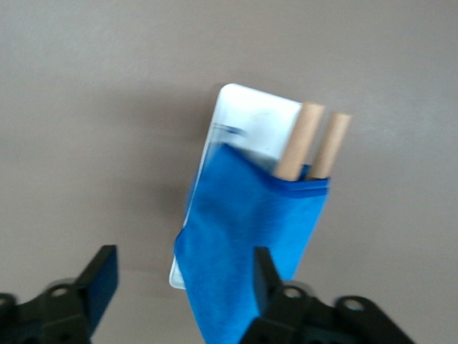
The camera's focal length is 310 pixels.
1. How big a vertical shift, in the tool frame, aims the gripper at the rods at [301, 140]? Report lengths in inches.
Viewed through the wrist-mounted camera, the rods at [301, 140] are displaced vertically from the gripper's boresight by 3 inches up.
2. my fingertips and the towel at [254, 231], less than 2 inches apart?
Nope.
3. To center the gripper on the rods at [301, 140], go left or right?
Compared with the jaws, the rods at [301, 140] are off to the right.
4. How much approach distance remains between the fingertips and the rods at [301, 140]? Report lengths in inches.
The approach-axis offset between the TCP and the rods at [301, 140] is 2 inches.
